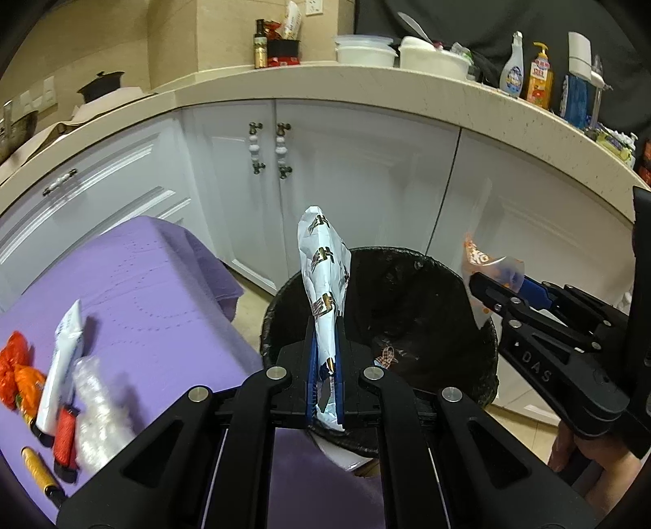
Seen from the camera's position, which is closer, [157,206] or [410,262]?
[410,262]

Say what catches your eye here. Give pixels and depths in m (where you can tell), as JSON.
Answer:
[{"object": "purple table", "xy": [155, 309], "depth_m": 0.178}, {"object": "clear crumpled wrapper", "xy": [96, 415]}, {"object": "white tube", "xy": [65, 366]}, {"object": "orange wrapper", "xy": [480, 259], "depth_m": 0.158}, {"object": "cluttered worktop", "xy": [366, 86], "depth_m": 0.282}, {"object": "red cylinder", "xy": [65, 431]}]

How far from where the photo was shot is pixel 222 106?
1.542 ft

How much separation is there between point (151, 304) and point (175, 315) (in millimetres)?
32

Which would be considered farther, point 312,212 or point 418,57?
point 418,57

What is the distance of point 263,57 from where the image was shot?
649 mm

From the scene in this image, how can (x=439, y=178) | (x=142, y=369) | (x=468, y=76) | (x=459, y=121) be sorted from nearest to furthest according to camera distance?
(x=142, y=369) → (x=459, y=121) → (x=439, y=178) → (x=468, y=76)

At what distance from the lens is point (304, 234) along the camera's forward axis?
144mm

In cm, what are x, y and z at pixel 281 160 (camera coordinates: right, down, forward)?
(-9.0, -20.2, 45.7)

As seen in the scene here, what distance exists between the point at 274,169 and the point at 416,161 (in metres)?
0.30

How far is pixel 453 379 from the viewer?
0.922 ft

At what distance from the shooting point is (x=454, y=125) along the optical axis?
0.27 meters

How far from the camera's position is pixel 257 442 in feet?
0.15

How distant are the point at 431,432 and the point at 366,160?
39.9 centimetres

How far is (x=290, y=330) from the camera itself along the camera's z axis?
302mm

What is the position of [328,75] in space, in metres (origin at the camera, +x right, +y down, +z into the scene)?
(0.003, -0.279, 0.297)

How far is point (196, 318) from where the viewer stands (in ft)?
0.59

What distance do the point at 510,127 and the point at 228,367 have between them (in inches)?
14.78
